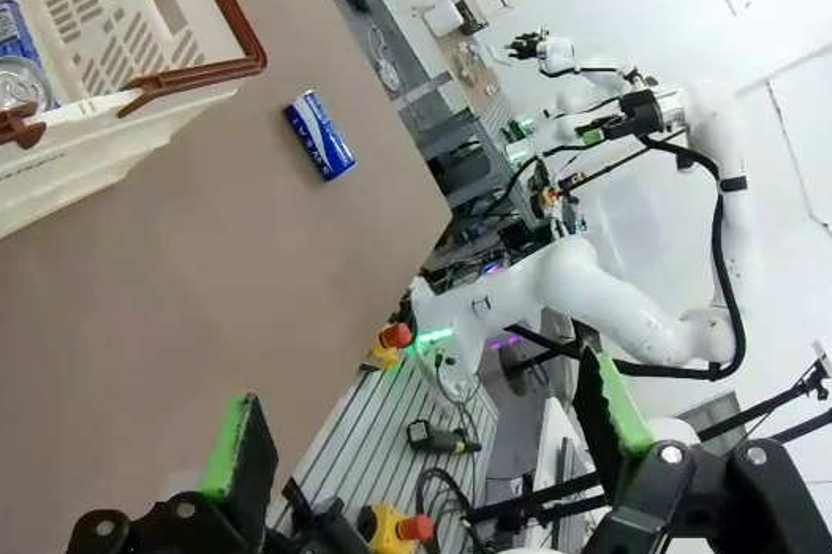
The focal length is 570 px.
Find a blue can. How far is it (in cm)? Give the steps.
Pixel: (310, 122)
Edge pixels: (298, 99), (342, 173)
Span in the image = sqrt((342 - 298)**2 + (173 - 99)**2) = 86 px
Physical span ~ 12.7 cm
Distance = focal length * physical span / span in the image = 570 * 12.7 / 86 = 84.2 cm
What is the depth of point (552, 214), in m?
2.896
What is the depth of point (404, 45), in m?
4.434
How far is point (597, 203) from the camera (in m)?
3.123
